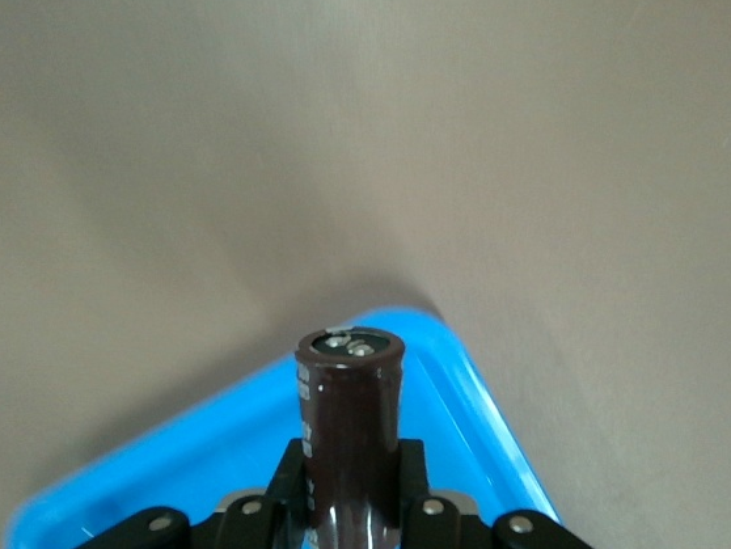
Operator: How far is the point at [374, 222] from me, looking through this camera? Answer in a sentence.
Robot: The range from the camera to the point at [374, 222] is 26.5 centimeters.
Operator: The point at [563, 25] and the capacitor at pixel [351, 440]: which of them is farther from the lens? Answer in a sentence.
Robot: For the point at [563, 25] versus the capacitor at pixel [351, 440], the deeper object is the point at [563, 25].
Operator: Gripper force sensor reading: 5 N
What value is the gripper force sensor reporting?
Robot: The gripper force sensor reports 5 N.
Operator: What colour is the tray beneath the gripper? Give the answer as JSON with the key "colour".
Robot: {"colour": "blue"}
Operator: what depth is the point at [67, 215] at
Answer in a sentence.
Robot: The point at [67, 215] appears at a camera distance of 27.7 centimeters.
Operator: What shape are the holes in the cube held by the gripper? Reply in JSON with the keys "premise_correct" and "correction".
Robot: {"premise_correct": false, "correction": "The gripper is holding a cylinder, not a cube."}
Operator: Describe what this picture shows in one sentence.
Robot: A black gripper holds a dark brown cylindrical component upright over a blue plastic tray on a plain greyish-beige surface.
